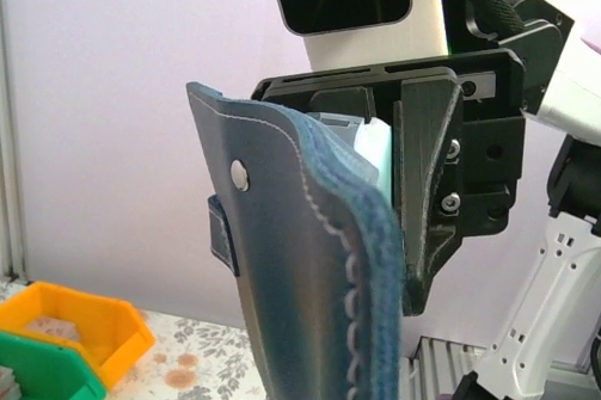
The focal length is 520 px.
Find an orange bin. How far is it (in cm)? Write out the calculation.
Position in the image: (116, 338)
Opposite edges: (16, 296), (140, 355)
Span in the image = √((140 − 16)² + (355 − 296)²) = 137 px
True span ≈ 18.2 cm
Distance from the camera = focal length × true span ÷ span in the image = 520 × 18.2 ÷ 137 = 69.1 cm
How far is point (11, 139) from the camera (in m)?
0.814
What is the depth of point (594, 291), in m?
0.825
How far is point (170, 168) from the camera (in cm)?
81.8
